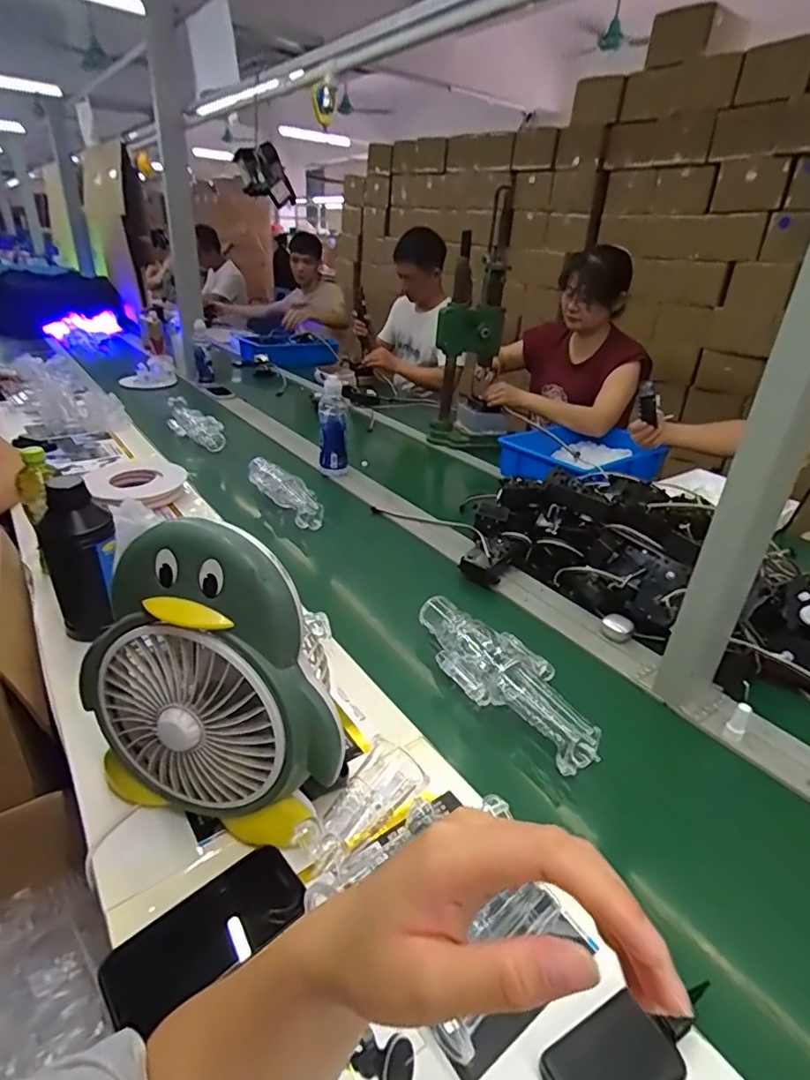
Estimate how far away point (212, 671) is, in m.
0.436
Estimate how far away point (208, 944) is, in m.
0.433
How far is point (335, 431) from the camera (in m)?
1.254
